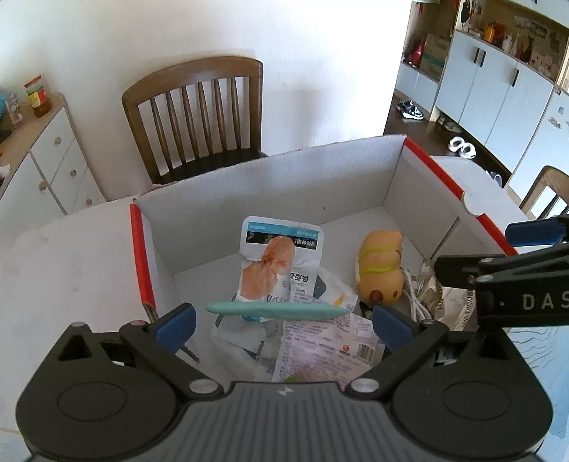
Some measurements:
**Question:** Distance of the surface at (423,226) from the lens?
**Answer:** 28 centimeters.

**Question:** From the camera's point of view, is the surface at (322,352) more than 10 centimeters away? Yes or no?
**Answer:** Yes.

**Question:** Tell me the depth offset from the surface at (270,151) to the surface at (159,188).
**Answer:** -93 centimeters.

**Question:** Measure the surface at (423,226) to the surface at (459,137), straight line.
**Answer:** 238 centimeters.

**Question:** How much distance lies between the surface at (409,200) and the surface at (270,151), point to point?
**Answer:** 91 centimeters.

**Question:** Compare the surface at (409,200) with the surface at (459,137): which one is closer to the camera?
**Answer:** The surface at (409,200).

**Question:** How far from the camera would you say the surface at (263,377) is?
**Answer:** 18 centimeters.

